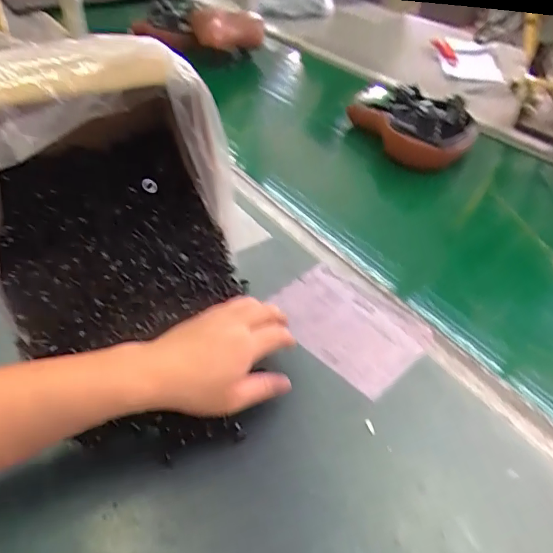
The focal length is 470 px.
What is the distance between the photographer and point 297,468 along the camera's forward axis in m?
0.432

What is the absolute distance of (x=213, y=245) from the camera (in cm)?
57.8

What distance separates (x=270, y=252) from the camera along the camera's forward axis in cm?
67.2

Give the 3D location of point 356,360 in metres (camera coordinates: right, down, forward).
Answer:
(0.089, 0.093, 0.521)

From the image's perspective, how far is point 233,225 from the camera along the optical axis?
0.655 metres

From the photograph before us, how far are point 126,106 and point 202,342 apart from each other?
242 millimetres

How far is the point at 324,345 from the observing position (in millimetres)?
530

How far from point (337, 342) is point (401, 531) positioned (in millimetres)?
201

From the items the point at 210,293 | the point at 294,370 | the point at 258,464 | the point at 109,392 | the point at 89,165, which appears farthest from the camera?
the point at 89,165

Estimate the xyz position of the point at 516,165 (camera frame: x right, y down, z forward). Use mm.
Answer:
(531, -246, 1040)

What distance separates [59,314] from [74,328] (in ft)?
0.085

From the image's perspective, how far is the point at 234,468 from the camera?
43.2 cm

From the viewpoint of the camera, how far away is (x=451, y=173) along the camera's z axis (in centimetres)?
93.1

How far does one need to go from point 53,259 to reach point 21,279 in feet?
0.152

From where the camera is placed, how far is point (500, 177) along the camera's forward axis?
3.456 feet

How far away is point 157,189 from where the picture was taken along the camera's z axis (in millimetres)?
578

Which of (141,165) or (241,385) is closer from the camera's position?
(241,385)

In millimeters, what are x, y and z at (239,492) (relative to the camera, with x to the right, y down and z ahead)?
(-32, 191, 416)

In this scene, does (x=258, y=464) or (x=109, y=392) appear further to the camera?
(x=258, y=464)

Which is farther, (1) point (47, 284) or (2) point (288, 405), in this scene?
(1) point (47, 284)

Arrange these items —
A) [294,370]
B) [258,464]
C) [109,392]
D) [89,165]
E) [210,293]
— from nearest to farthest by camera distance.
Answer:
[109,392], [258,464], [294,370], [210,293], [89,165]

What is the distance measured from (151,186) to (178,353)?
0.829 ft

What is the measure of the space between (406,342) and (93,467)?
34.8 cm
